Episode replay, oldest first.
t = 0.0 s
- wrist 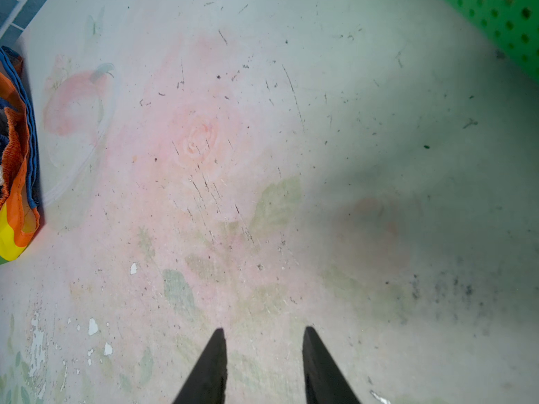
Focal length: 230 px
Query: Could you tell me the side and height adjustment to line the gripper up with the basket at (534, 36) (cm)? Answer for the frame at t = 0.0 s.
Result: 11.2 to the right, then 10.1 up
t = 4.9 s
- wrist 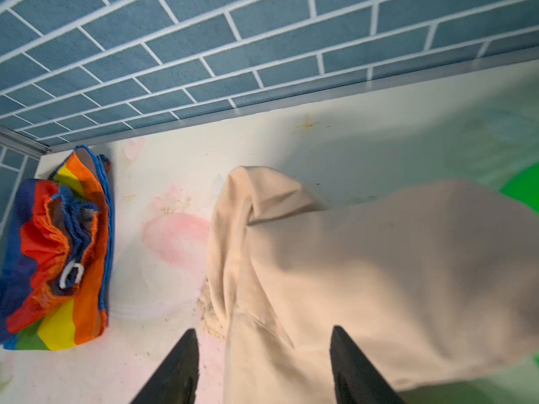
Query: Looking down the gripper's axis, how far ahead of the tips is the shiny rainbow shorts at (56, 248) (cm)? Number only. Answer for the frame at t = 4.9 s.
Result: 25.2
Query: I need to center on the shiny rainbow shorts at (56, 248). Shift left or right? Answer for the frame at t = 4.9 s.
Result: left
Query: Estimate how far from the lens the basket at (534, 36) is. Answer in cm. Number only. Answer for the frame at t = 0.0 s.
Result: 9.4
